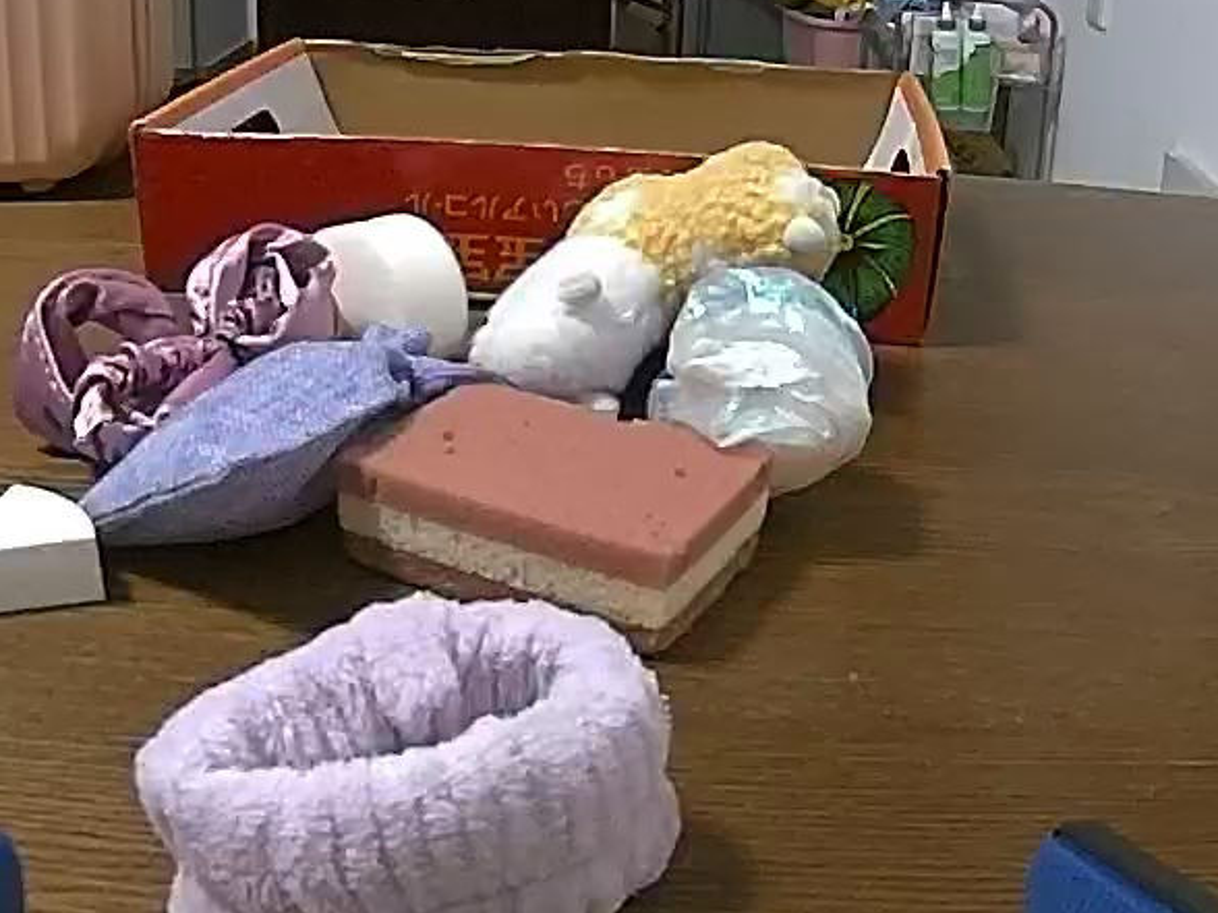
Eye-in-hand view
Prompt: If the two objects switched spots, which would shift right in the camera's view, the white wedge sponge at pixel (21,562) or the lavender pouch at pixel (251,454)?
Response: the white wedge sponge

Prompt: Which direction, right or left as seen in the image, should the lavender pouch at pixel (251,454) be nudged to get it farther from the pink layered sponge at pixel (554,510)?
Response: left

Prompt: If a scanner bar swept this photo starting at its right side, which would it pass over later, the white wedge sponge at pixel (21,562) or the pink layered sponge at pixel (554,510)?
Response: the white wedge sponge

